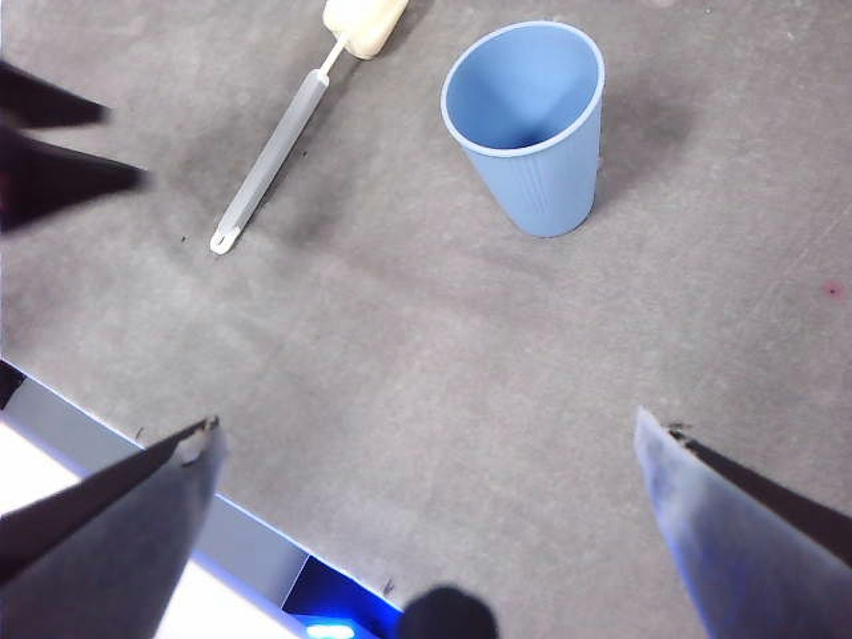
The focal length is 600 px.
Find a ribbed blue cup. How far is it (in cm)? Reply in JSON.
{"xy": [522, 93], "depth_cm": 35.6}
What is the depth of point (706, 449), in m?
0.10
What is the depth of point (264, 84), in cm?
52.9
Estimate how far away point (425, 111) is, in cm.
46.3
